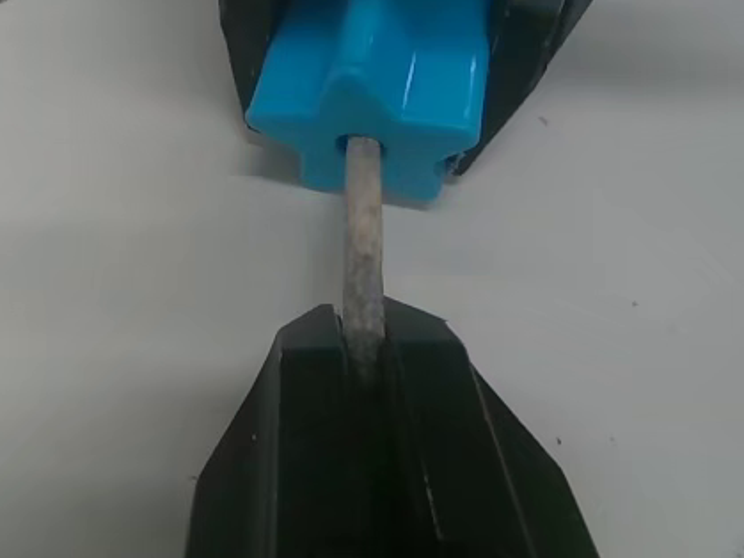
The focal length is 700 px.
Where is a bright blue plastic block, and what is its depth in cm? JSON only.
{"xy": [380, 47], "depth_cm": 9.4}
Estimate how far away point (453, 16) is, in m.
0.10
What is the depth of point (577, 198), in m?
0.12
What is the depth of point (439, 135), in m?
0.10
